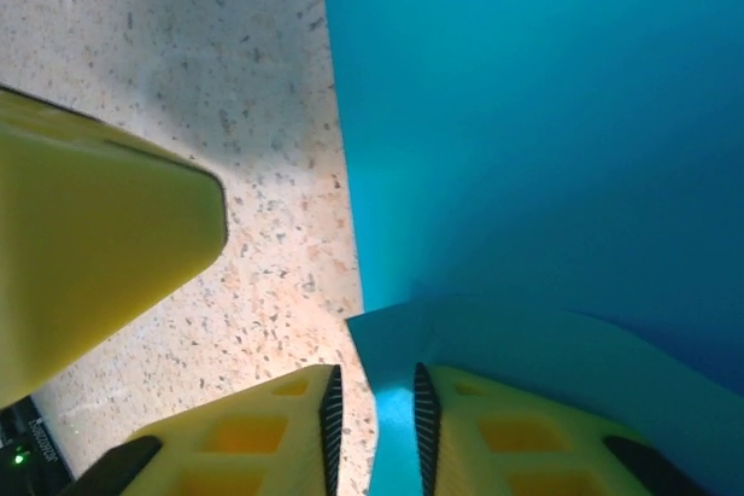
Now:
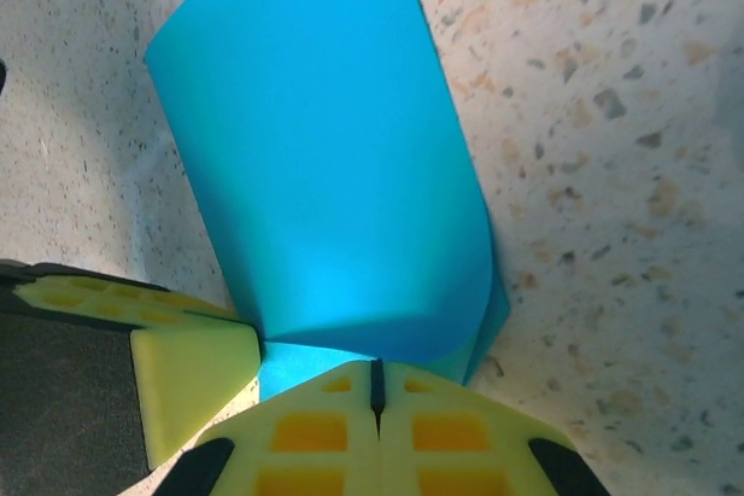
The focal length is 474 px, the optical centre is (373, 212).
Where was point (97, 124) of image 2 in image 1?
out of view
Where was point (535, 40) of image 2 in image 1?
out of view
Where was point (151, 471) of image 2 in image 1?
moved
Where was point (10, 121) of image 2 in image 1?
out of view
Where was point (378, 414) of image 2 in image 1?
on the gripper
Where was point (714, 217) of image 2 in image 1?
out of view
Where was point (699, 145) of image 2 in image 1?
out of view
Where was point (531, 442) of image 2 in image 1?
on the gripper
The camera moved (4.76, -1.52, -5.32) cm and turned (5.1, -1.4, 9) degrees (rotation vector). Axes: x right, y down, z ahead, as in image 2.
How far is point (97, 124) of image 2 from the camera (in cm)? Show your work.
Same point in image 1: out of view, so can't triangulate
Estimated depth ≈ 19.8 cm
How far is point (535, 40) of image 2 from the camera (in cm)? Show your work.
Same point in image 1: out of view, so can't triangulate
Estimated depth ≈ 7.5 cm
